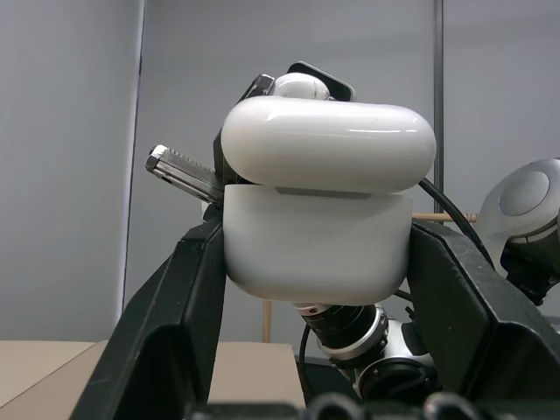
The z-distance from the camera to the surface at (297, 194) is 89 mm.
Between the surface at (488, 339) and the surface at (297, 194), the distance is 51 mm.
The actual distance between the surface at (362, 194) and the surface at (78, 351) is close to 742 mm.
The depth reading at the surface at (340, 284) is 90 mm.
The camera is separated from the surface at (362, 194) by 89 mm.
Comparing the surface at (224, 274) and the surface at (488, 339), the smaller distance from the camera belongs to the surface at (488, 339).
